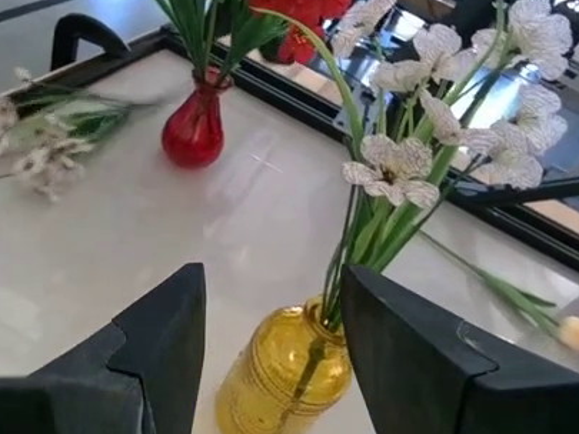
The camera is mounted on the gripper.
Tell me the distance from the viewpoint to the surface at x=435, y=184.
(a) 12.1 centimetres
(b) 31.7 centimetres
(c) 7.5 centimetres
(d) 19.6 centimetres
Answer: (d)
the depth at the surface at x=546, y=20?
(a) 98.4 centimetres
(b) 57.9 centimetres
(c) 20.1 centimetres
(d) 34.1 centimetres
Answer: (c)
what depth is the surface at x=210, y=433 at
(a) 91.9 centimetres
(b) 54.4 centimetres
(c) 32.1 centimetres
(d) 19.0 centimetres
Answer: (c)
